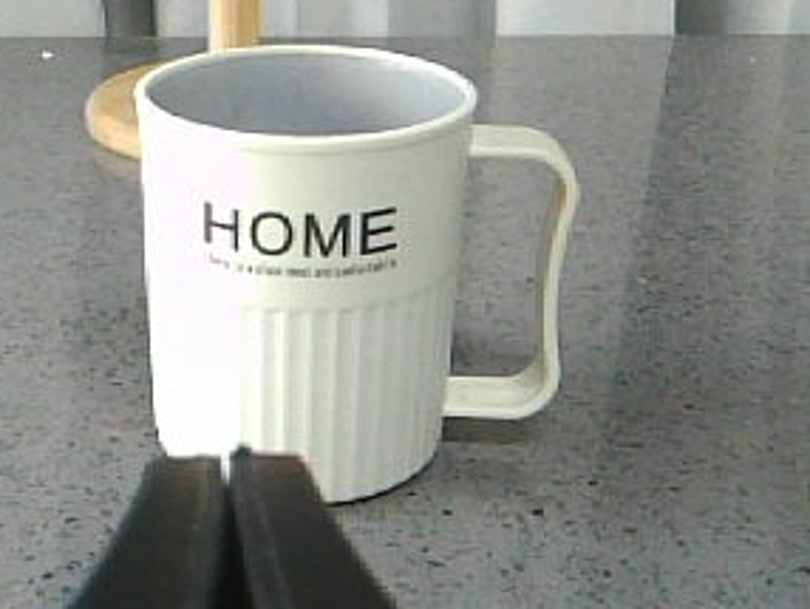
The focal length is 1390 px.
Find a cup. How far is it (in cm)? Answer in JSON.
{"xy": [301, 165], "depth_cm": 30.1}
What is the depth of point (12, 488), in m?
0.349
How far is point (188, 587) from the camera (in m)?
0.089
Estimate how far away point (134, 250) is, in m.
0.486
